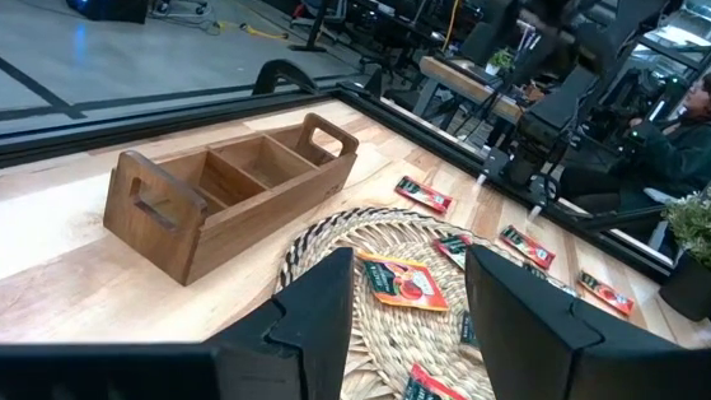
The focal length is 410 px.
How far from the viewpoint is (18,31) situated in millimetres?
2447

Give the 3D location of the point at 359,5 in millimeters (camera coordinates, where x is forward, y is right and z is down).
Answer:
(4353, 44, -2064)

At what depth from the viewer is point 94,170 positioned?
1.128ft

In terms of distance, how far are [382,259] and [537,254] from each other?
0.285m

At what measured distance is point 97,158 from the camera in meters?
0.357

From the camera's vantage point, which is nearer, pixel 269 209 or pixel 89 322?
pixel 89 322

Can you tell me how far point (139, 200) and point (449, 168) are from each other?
0.535 meters

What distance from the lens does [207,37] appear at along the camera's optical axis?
12.500ft

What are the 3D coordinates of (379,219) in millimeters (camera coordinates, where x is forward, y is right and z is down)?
(453, 27, 22)

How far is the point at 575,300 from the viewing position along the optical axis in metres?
0.072

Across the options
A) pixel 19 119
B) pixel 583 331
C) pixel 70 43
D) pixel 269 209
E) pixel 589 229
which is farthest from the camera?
pixel 70 43

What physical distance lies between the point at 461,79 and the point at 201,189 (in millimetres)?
1800

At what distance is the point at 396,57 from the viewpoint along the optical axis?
4.607m

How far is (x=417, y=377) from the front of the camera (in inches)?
11.36

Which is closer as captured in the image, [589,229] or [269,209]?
[269,209]

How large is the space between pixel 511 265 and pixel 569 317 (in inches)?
0.98

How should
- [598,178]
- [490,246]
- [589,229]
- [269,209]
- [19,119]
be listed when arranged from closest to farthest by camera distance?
[269,209] < [490,246] < [589,229] < [19,119] < [598,178]

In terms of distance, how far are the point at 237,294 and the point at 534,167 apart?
0.567 metres

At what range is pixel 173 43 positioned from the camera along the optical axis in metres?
3.324

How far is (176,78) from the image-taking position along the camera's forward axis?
2791 millimetres

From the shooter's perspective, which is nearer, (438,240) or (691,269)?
(438,240)

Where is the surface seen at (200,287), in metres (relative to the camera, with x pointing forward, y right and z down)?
(0.289, -0.106, 0.060)

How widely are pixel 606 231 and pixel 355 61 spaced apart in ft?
15.592
